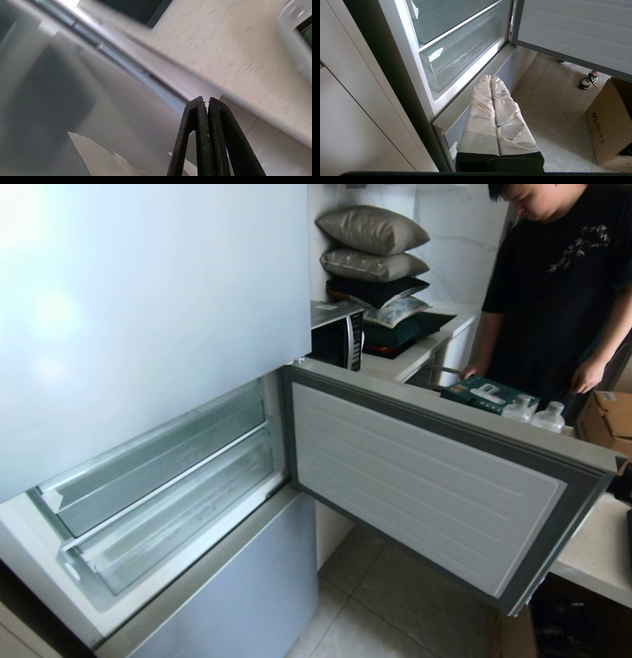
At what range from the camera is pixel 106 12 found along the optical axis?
1.987 feet

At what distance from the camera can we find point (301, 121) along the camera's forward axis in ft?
1.029

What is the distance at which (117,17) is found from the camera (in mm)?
579

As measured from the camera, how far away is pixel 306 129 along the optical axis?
12.13 inches
